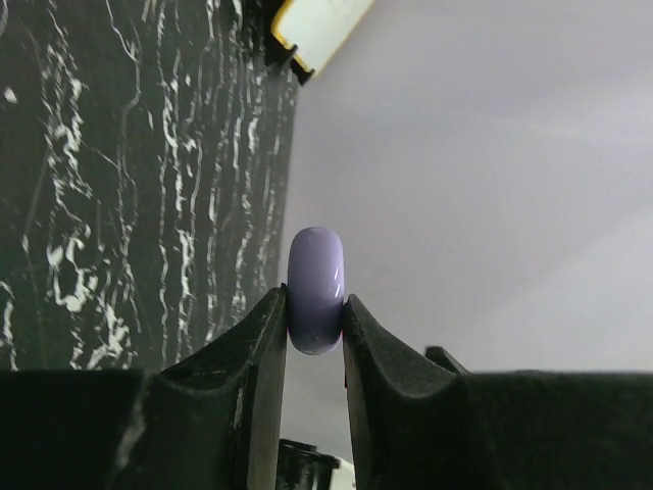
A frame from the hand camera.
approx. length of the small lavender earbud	0.046 meters.
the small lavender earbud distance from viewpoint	0.141 meters.
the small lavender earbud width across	0.019 meters.
